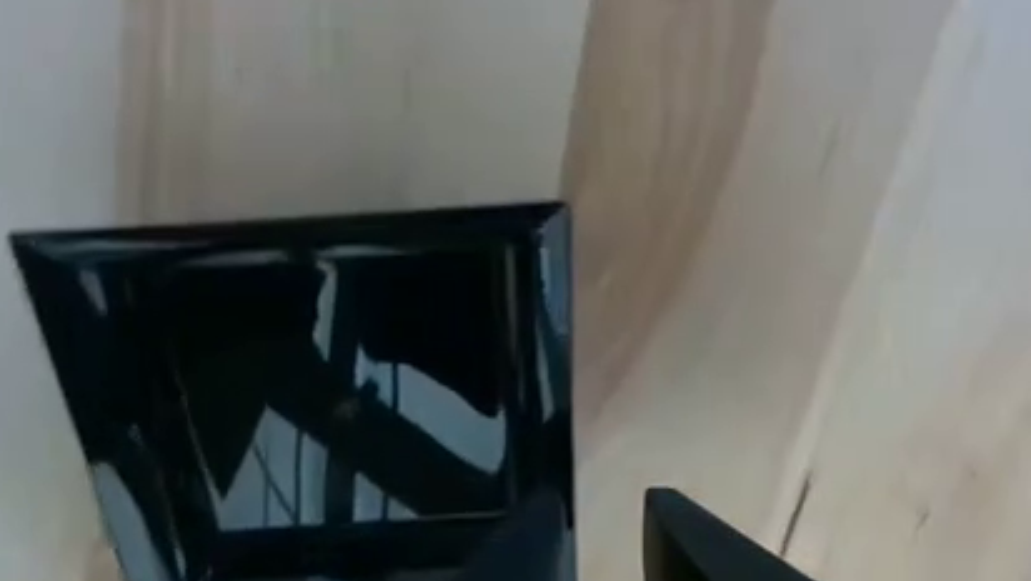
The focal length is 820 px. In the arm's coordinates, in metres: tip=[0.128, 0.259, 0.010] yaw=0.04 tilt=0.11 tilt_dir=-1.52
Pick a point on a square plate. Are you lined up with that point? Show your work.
Square plate: pixel (311, 424)
Where the gripper would land: (613, 465)
Offset right in the image ~ -0.042 m
Offset up in the image ~ 0.013 m
Image right, in the arm's axes = (cos(yaw), sin(yaw)) = (cos(0.04), sin(0.04)) = (0.999, 0.040)
Image up, in the arm's axes = (-sin(yaw), cos(yaw)) = (-0.040, 0.999)
Move = offset right * image right + offset up * image up = -0.042 * (0.999, 0.040) + 0.013 * (-0.040, 0.999) = (-0.042, 0.011) m
Target = tip + move = (0.128, 0.259) + (-0.042, 0.011) = (0.086, 0.270) m
Distance to move = sqrt((-0.042)**2 + 0.011**2) = 0.043 m
Lined up (within 0.02 m)? 0.043 >= 0.02, so no
